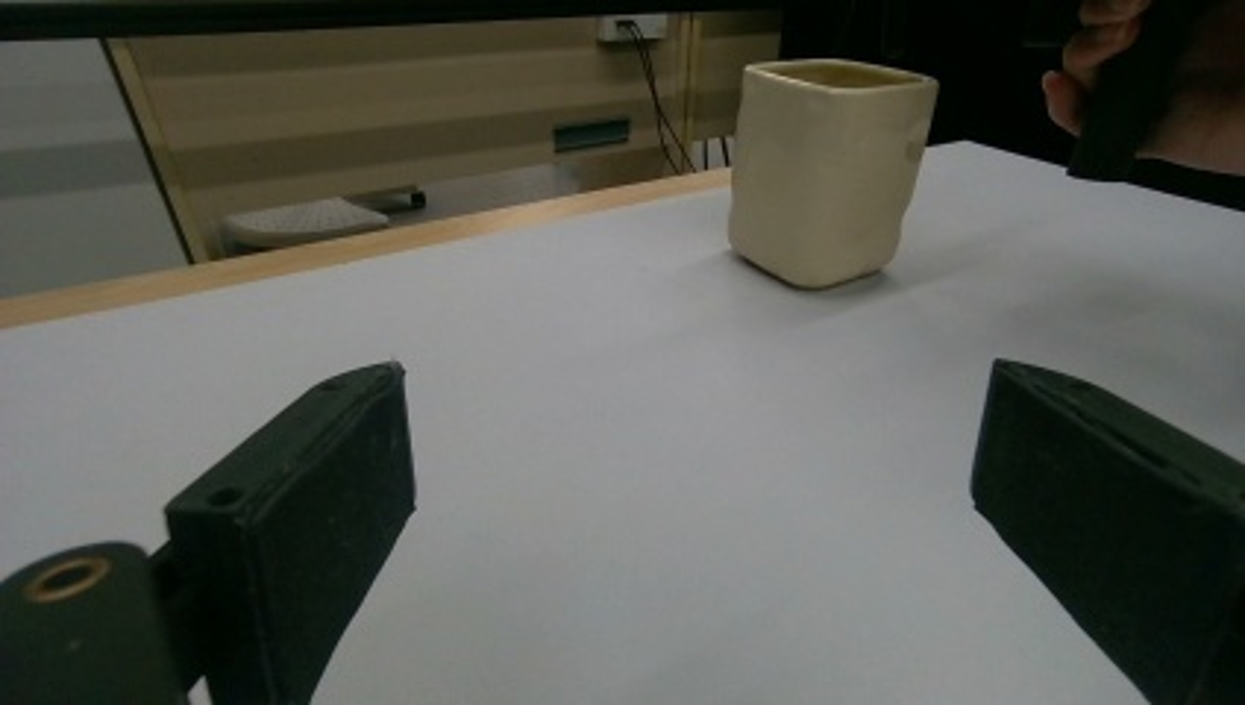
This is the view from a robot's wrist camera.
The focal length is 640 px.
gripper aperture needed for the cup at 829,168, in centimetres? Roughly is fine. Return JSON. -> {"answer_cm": 10}
